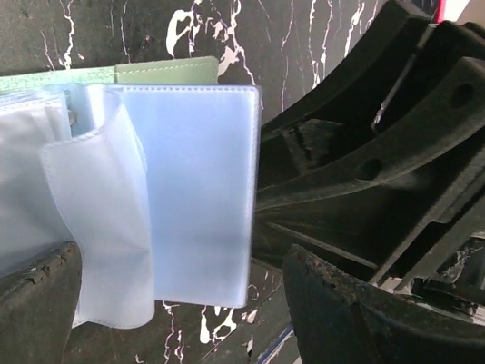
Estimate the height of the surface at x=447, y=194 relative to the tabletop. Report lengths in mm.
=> 114 millimetres
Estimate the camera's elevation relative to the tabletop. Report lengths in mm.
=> 132 millimetres
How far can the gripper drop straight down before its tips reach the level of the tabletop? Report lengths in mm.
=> 41 millimetres
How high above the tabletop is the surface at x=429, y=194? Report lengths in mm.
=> 108 millimetres
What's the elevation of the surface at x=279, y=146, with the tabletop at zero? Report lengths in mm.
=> 45 millimetres
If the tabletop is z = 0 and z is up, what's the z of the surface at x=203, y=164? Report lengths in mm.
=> 42 millimetres
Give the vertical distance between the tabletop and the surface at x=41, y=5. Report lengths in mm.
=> 0 millimetres
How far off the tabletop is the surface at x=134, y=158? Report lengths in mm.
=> 24 millimetres
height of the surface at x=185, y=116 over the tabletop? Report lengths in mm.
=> 36 millimetres
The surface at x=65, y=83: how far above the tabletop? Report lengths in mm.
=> 0 millimetres
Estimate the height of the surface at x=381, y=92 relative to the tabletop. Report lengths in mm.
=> 77 millimetres
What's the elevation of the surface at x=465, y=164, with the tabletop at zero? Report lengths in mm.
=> 116 millimetres
